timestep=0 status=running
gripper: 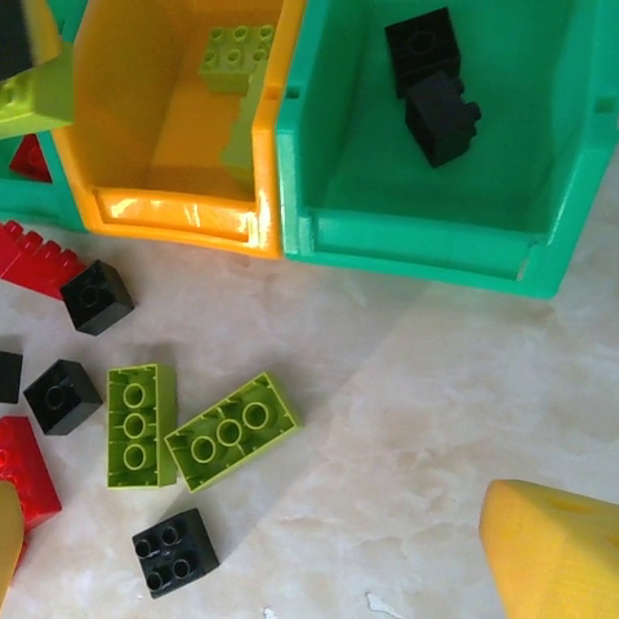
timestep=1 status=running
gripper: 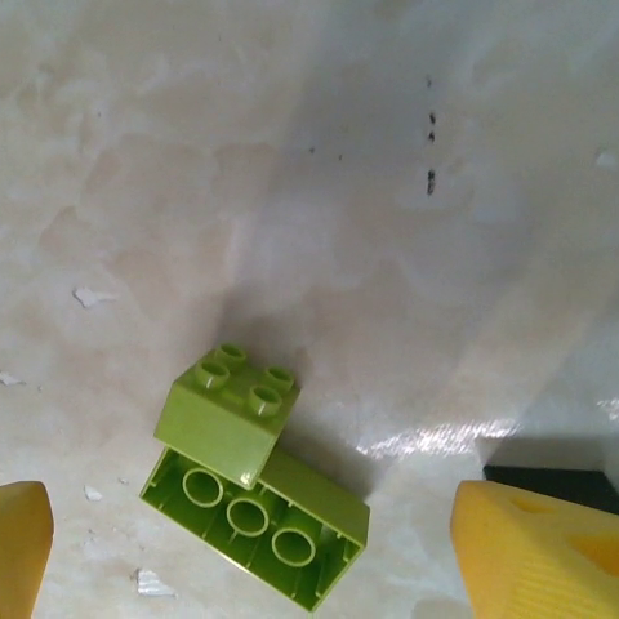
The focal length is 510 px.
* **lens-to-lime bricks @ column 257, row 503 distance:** 15 centimetres
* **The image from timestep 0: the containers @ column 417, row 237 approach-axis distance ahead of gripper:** 14 centimetres
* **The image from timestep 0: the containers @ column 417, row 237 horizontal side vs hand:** Right
